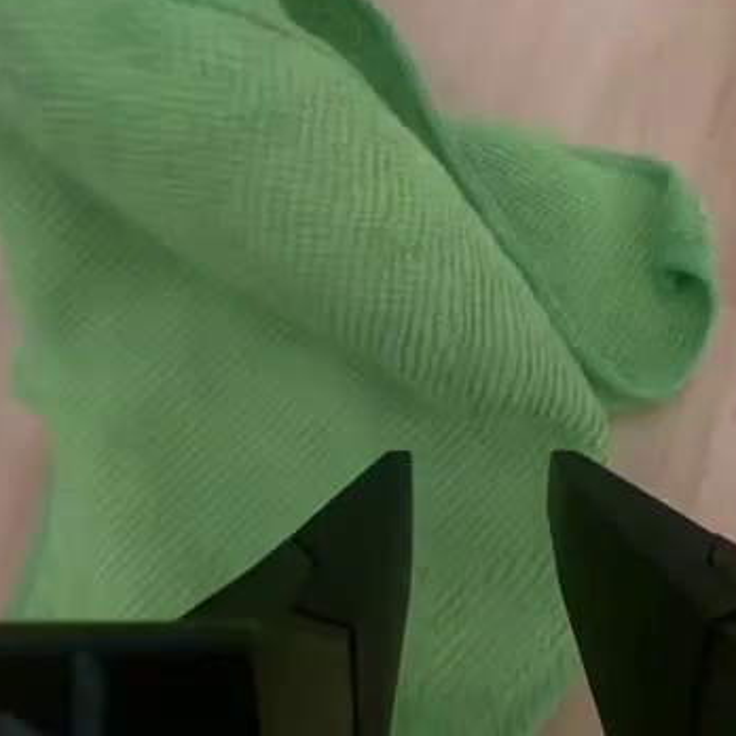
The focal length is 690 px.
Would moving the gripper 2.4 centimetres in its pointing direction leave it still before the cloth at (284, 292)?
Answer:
Yep.
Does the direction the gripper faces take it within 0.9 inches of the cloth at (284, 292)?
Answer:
Nope.
